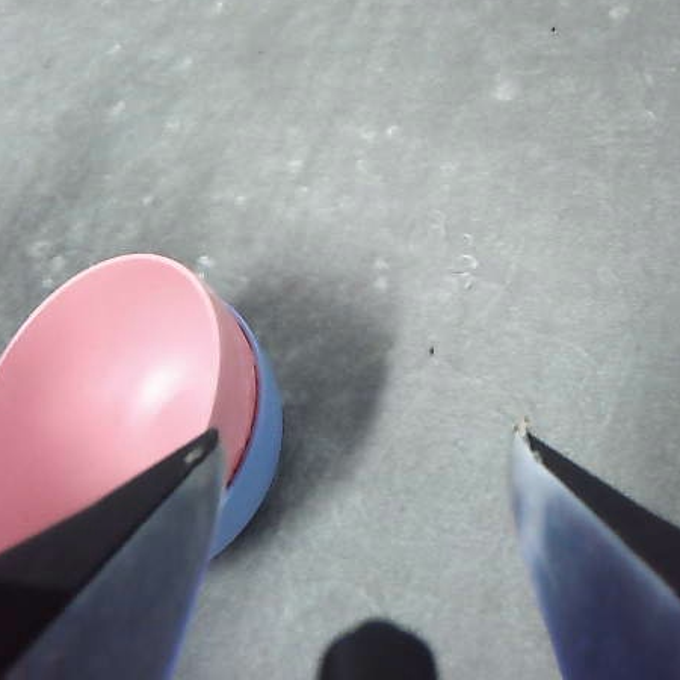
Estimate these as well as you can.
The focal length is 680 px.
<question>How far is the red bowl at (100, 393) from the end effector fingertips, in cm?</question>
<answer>26.9 centimeters</answer>
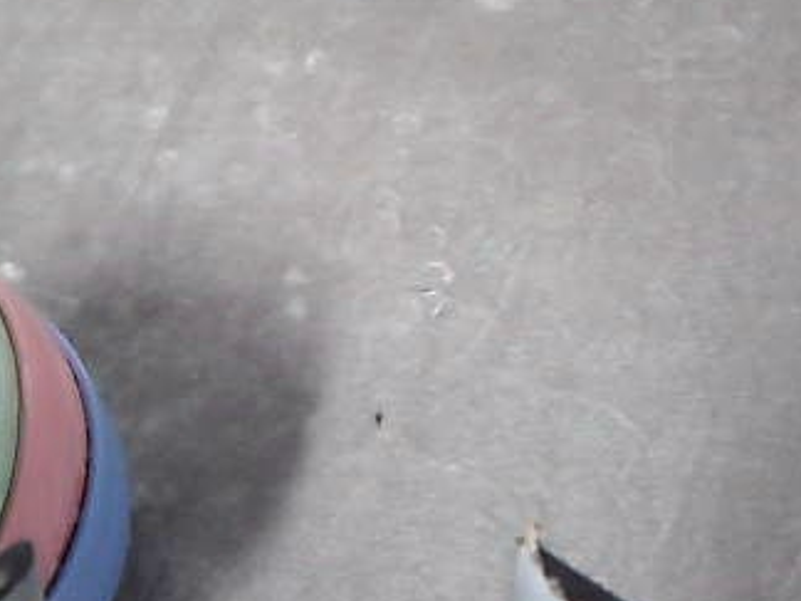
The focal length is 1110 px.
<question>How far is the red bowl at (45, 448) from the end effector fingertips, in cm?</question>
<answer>15.7 centimeters</answer>
